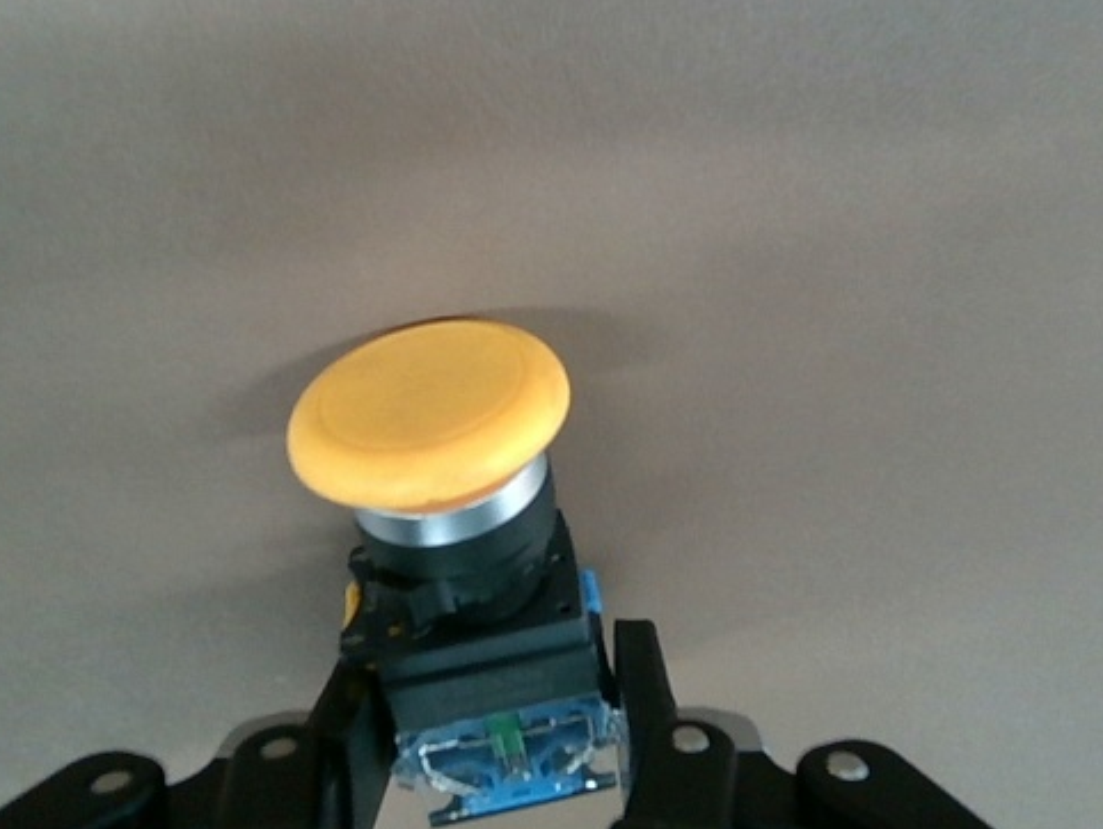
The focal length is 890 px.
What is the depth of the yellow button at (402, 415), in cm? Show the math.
True size ≈ 3.7 cm
Edge pixels: (291, 415), (564, 415)
Apparent size = 564 - 291 = 273 px
Distance = focal length * true size / apparent size = 890 * 3.7 / 273 = 12.1 cm
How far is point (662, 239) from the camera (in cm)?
13.9
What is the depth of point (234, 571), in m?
0.148
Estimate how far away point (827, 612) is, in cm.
18.2
